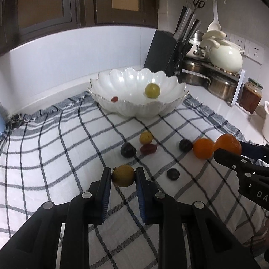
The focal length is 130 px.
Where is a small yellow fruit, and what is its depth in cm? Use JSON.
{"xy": [123, 175], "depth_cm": 11.5}
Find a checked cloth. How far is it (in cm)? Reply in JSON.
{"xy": [44, 155], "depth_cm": 24.8}
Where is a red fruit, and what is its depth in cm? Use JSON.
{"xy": [148, 148], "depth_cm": 23.9}
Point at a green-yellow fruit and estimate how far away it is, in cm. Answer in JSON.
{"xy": [152, 91], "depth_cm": 36.3}
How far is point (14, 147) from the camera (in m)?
0.264
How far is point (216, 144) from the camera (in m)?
0.141
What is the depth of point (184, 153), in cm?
24.1
